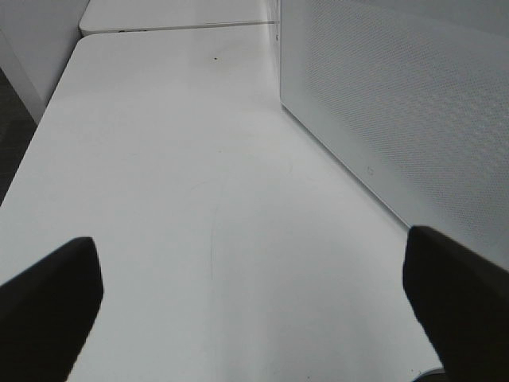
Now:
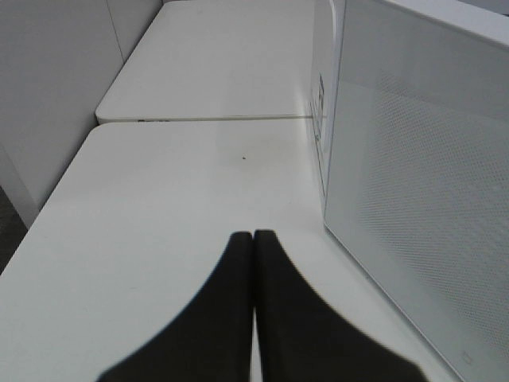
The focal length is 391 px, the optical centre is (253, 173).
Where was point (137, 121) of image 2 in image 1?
[118, 32]
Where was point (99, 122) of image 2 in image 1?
[84, 34]
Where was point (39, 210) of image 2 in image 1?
[45, 107]
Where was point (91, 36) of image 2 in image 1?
out of view
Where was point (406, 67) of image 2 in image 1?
out of view
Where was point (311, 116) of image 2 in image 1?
[273, 21]
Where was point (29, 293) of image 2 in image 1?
[52, 162]
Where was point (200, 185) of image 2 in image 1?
[179, 81]
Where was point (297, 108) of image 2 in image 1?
[261, 15]
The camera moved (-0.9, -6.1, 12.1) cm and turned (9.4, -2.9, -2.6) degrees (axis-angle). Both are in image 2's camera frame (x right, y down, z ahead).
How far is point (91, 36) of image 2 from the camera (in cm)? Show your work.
Match in image 1: out of view, so can't triangulate
Estimated depth: about 66.5 cm
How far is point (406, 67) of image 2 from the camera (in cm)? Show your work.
Match in image 1: out of view, so can't triangulate
Estimated depth: about 25.0 cm
